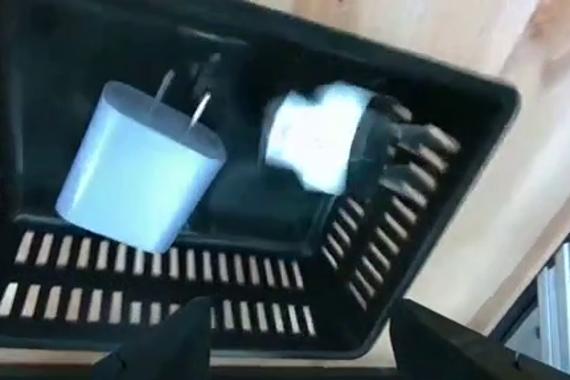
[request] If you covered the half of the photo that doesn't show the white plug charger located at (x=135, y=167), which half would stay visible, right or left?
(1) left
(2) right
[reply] 1
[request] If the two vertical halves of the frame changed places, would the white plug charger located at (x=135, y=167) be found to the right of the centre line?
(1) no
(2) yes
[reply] 2
